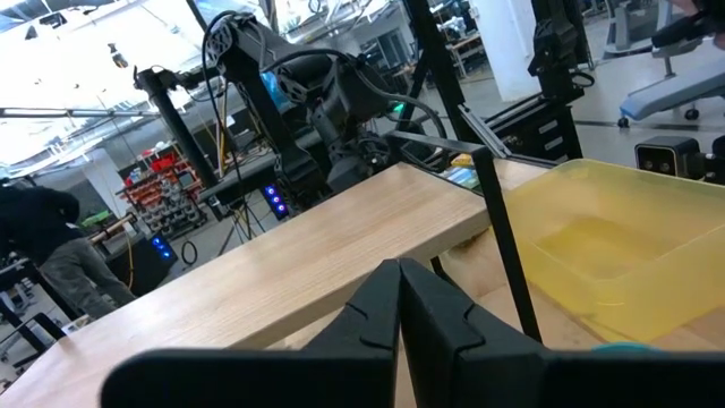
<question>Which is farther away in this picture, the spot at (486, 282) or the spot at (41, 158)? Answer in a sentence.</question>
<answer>The spot at (41, 158) is more distant.</answer>
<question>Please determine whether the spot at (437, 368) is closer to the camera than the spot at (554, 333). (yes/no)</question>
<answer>Yes</answer>
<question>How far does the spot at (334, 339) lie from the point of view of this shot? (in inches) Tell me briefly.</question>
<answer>Close to 2.4 inches.</answer>
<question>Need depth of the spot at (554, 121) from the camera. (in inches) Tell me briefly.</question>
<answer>31.0 inches.</answer>
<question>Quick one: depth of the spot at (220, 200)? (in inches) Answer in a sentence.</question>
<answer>I'd say 43.0 inches.</answer>
